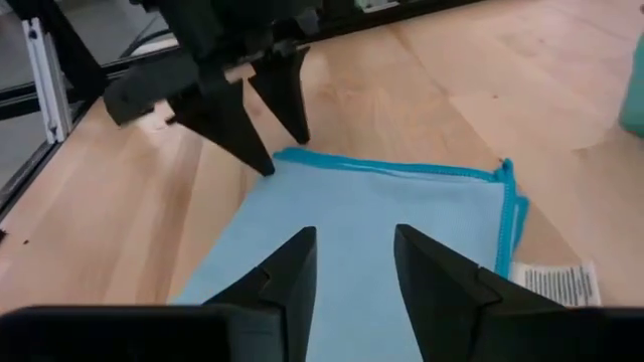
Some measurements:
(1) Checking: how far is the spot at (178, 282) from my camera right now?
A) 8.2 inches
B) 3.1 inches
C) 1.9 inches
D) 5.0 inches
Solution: A
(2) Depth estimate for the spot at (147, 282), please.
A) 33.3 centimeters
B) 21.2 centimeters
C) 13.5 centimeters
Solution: B
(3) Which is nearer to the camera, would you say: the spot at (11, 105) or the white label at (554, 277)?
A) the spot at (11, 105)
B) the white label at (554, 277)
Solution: B
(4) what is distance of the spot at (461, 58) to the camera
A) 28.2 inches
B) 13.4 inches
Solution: B
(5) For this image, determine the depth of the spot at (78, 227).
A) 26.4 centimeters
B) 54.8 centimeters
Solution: A
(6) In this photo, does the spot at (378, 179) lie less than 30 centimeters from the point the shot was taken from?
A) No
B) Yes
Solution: B
